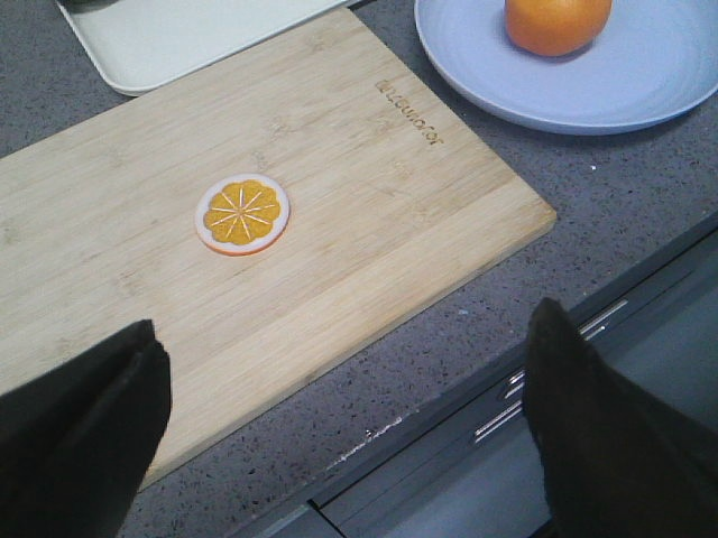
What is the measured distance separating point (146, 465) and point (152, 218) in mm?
264

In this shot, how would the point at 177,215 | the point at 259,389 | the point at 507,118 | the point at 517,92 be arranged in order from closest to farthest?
the point at 259,389 < the point at 177,215 < the point at 507,118 < the point at 517,92

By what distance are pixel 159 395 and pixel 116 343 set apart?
0.59 inches

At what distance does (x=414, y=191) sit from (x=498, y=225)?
56 millimetres

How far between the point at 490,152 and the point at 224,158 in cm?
17.5

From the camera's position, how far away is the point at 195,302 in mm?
310

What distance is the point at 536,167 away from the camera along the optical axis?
14.13 inches

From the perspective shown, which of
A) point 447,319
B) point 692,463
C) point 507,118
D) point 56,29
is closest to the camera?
point 692,463

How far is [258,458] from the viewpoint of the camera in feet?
0.924

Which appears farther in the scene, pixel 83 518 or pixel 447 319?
pixel 447 319

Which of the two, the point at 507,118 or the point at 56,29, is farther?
the point at 56,29

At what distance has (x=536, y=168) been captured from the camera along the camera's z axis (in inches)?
14.11

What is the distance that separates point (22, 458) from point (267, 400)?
0.732 ft

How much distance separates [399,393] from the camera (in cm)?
29.5

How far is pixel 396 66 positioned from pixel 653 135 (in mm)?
182

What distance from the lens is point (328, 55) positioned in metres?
0.412

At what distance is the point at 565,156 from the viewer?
362 mm

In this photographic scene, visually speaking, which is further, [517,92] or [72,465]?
[517,92]

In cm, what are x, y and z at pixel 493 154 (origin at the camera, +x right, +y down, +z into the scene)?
(8.7, -5.9, 36.0)

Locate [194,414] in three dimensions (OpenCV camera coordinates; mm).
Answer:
(-83, 86, 279)

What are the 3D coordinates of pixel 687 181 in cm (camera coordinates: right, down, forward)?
(20.5, -4.0, 34.7)

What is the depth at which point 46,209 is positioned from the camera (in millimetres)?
345

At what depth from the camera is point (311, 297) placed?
12.22 inches
